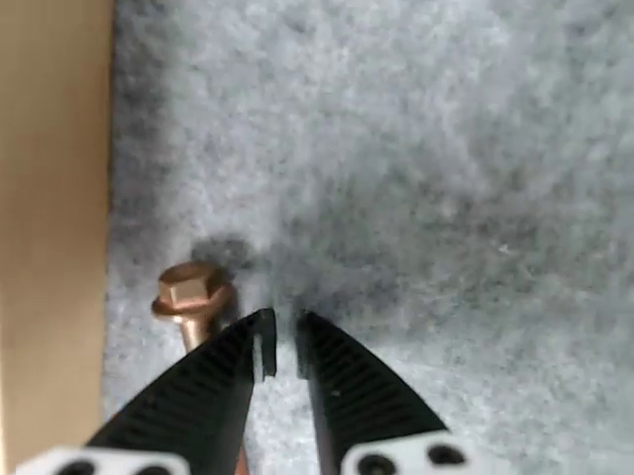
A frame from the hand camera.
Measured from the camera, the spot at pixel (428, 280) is 11.4 centimeters away.
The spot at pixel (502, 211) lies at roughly 10.4 centimeters from the camera.
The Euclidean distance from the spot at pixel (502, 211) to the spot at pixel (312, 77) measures 5.3 centimeters.
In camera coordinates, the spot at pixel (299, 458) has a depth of 14.3 centimeters.
